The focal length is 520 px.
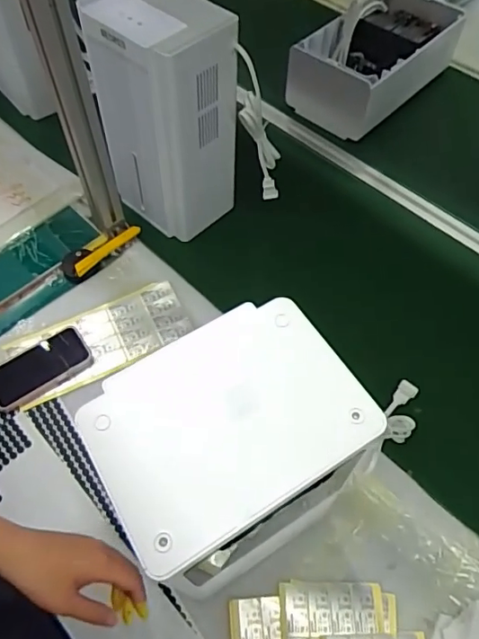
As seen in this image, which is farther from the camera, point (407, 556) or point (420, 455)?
point (420, 455)

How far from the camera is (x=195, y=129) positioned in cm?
76.2

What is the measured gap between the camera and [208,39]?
2.145 ft

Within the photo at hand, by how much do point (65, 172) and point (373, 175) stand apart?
593 mm

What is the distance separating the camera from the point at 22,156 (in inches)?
39.45

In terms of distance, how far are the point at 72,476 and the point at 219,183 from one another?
510 mm

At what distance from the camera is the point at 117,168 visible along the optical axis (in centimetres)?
87.3

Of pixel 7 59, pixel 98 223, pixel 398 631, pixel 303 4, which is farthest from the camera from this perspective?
pixel 303 4

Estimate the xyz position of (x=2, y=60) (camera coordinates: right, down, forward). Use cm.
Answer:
(-47.0, -51.4, 100.7)

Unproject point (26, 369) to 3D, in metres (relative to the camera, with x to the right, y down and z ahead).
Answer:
(-0.319, 0.075, 0.777)

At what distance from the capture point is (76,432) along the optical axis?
728 mm

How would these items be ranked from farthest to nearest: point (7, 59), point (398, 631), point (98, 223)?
1. point (7, 59)
2. point (98, 223)
3. point (398, 631)

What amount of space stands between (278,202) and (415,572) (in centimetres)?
60.2

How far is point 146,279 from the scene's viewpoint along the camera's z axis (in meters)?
0.860

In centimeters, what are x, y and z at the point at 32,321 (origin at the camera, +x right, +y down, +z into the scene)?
(-33.4, 0.2, 83.4)

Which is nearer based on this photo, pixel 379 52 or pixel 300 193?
pixel 300 193

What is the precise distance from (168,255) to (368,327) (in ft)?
1.251

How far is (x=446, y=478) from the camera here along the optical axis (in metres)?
0.929

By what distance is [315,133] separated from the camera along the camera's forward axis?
3.529ft

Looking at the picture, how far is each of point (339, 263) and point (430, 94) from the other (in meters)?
0.546

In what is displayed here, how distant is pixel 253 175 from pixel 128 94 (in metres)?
0.248

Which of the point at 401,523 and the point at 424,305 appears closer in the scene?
the point at 401,523

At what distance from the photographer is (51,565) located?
1.504ft
